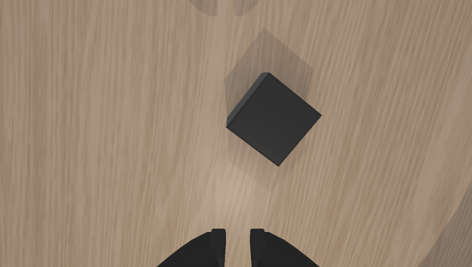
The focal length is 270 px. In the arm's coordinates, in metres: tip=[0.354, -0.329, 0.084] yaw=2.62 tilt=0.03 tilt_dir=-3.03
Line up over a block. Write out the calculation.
Block: pixel (271, 118)
Spot straight below the gripper: (234, 144)
Gap right in the picture ~ 0.030 m
Gap up in the picture ~ 0.036 m
Picture right, in the arm's axes = (cos(yaw), sin(yaw)) = (cos(2.62), sin(2.62)) = (-0.867, 0.498)
Picture up, in the arm's axes = (-sin(yaw), cos(yaw)) = (-0.498, -0.867)
Move = gap right * picture right + gap up * picture up = 0.030 * (-0.867, 0.498) + 0.036 * (-0.498, -0.867) = (-0.044, -0.016) m
New position = tip + move = (0.354, -0.329) + (-0.044, -0.016) = (0.310, -0.345) m
Length of the move = sqrt((-0.044)**2 + (-0.016)**2) = 0.047 m
Lined up before the move (within 0.02 m)? 0.047 >= 0.02, so no
